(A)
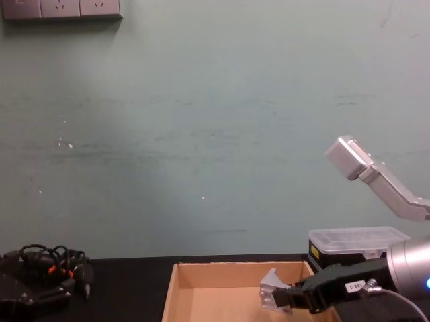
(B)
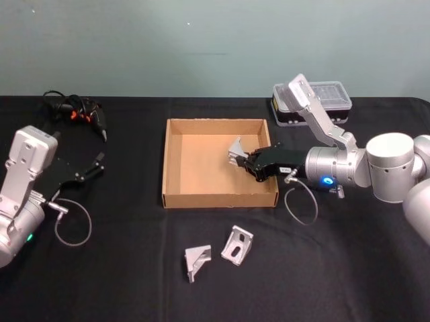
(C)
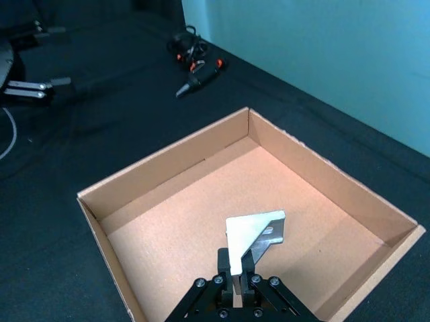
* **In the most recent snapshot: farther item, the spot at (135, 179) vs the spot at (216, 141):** The spot at (216, 141)
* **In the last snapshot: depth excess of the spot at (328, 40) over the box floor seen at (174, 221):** 14 inches
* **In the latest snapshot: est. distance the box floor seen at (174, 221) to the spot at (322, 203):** 6 inches
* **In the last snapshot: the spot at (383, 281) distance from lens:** 8 inches
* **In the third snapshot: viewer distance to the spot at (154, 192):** 11 inches
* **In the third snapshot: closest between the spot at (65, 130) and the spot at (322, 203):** The spot at (322, 203)
